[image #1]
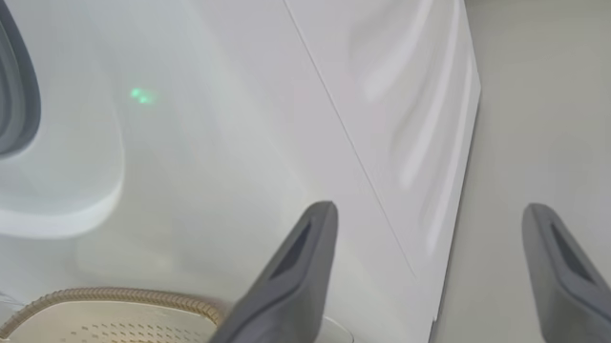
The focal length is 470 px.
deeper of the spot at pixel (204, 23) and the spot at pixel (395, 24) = The spot at pixel (395, 24)
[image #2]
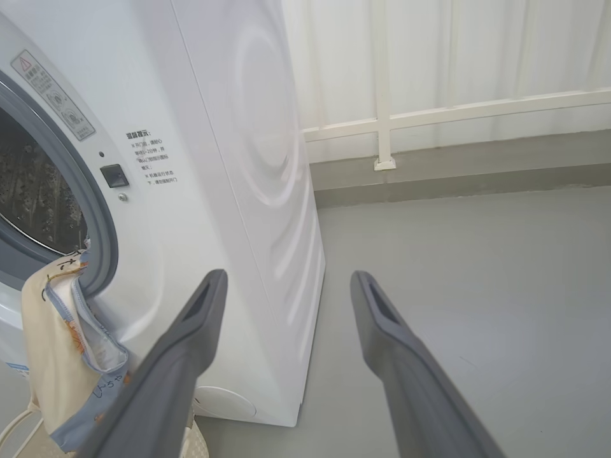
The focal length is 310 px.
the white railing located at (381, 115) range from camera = 109 centimeters
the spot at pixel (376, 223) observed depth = 103 centimeters
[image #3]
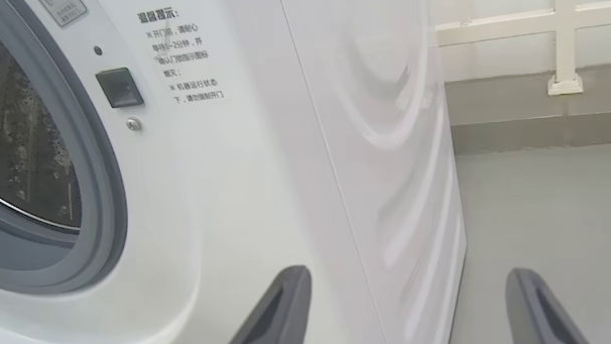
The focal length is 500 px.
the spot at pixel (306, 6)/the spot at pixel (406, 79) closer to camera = The spot at pixel (306, 6)
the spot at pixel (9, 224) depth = 56 centimeters
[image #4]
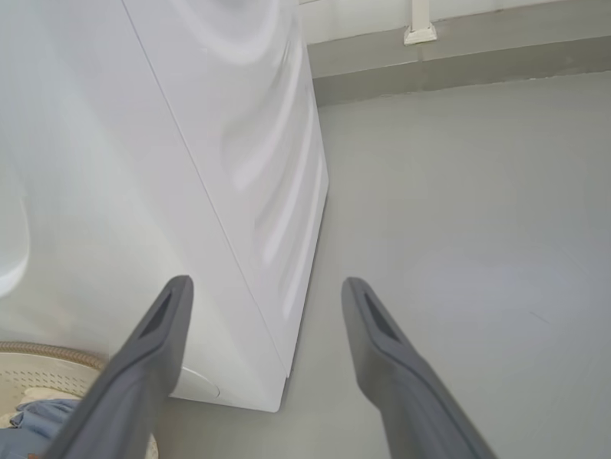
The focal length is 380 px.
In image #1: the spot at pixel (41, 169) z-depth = 42 centimeters
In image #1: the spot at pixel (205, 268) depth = 40 centimeters
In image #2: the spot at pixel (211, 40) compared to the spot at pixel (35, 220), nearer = The spot at pixel (211, 40)
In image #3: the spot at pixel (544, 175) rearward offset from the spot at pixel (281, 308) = 85 centimeters
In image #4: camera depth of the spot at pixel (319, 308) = 54 centimeters
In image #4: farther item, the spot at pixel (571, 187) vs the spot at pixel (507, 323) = The spot at pixel (571, 187)
